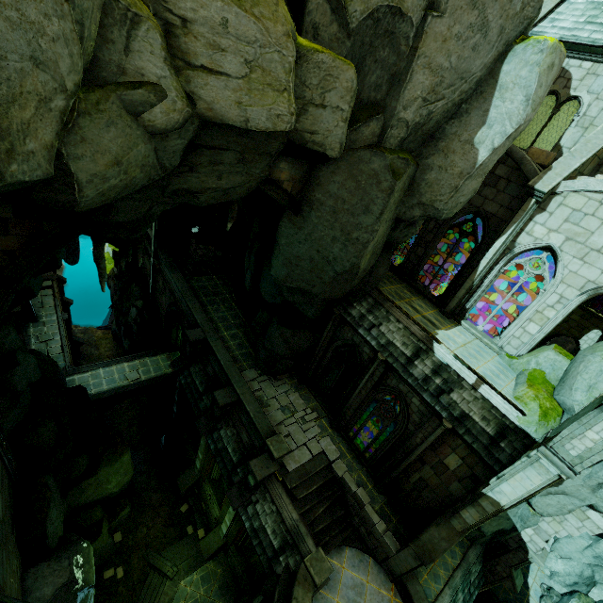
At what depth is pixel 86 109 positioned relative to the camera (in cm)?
458

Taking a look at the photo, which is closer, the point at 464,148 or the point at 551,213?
the point at 464,148

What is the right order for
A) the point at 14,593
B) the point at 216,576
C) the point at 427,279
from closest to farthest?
the point at 14,593 < the point at 216,576 < the point at 427,279

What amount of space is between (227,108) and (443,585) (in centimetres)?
1943

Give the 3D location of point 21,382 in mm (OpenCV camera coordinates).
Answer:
(-9442, 2745, 10156)

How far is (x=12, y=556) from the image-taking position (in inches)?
376

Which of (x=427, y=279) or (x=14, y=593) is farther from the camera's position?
(x=427, y=279)

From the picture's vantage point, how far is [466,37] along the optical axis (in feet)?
26.8

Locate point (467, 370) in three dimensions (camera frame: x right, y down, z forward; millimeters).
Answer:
(6632, 2762, 12023)

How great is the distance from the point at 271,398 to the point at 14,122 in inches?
619

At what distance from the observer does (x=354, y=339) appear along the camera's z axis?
1491 cm

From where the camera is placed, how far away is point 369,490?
47.6 ft

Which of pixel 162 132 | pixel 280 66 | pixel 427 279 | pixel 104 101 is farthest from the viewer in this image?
pixel 427 279

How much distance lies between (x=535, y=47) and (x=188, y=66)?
927 centimetres

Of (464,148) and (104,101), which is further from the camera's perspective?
(464,148)

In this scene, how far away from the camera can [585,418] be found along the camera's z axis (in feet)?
26.0

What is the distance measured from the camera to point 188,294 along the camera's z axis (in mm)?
20453

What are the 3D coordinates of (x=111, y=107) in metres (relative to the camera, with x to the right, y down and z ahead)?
(-3.16, -3.22, 5.01)

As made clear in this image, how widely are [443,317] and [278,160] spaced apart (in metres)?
10.6

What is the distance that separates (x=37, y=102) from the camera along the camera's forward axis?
309cm

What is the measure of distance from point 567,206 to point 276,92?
11.3 metres

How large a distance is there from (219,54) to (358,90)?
5.16 m

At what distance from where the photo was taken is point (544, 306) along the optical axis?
476 inches
